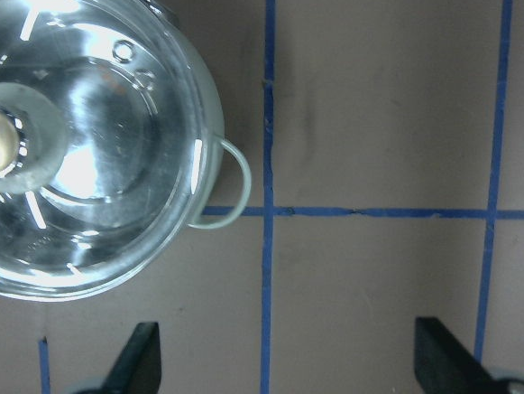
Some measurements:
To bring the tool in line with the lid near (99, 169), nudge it left.
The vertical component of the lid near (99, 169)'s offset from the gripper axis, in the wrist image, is thirty-nine millimetres up.
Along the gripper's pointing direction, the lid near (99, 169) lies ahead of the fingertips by two hundred forty millimetres.
